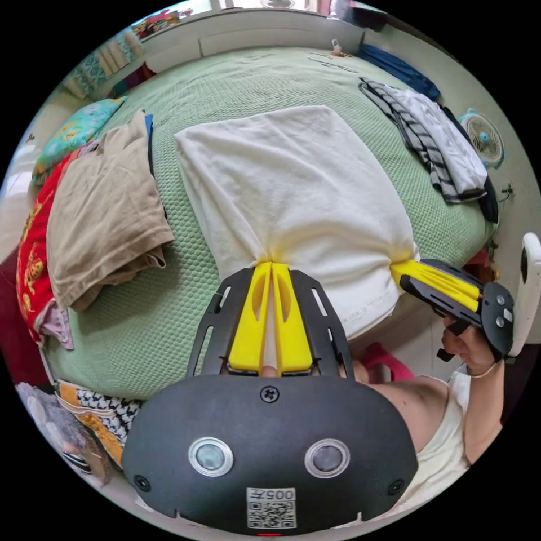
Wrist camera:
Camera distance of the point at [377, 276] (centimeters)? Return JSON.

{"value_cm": 18.6}

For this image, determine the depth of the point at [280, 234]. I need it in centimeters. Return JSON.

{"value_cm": 18.1}

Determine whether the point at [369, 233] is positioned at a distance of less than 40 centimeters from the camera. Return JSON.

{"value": true}

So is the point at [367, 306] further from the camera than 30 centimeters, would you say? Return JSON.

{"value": false}

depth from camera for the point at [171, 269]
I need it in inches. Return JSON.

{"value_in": 7.4}

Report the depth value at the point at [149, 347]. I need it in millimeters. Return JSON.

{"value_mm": 178}

